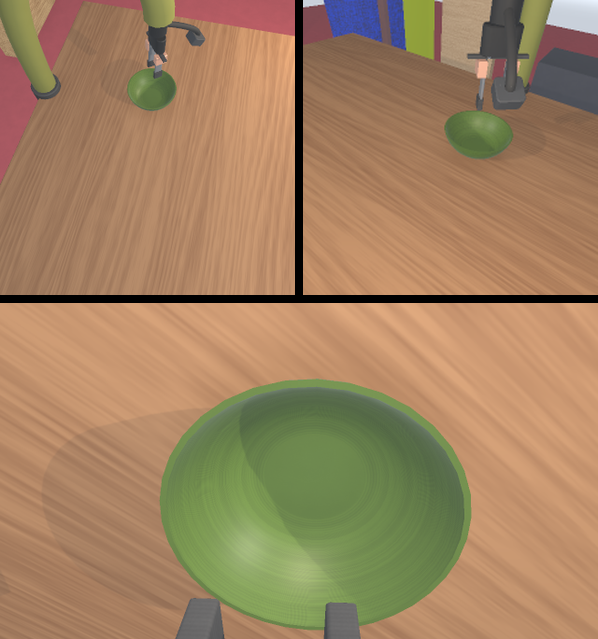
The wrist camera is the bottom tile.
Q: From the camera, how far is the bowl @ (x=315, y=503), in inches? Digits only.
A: 9
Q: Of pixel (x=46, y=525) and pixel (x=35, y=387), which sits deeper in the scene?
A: pixel (x=46, y=525)
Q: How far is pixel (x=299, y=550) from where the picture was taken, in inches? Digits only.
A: 9
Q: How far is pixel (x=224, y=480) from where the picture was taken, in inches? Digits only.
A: 8
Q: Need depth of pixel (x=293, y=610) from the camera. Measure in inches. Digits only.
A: 9
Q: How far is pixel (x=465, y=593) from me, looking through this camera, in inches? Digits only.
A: 10
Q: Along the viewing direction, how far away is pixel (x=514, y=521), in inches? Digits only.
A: 9
